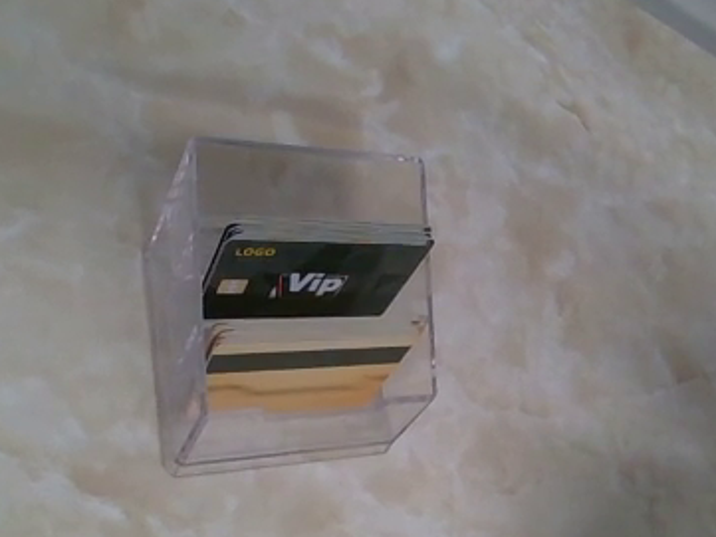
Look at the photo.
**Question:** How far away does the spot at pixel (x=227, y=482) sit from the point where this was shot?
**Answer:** ~12.3 inches

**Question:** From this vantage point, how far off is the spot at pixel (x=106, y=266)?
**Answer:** ~12.5 inches

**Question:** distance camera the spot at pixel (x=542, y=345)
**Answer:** ~16.6 inches

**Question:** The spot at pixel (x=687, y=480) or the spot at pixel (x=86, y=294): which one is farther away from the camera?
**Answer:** the spot at pixel (x=687, y=480)

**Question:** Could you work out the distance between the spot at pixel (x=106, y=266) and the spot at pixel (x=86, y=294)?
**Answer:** ~0.6 inches

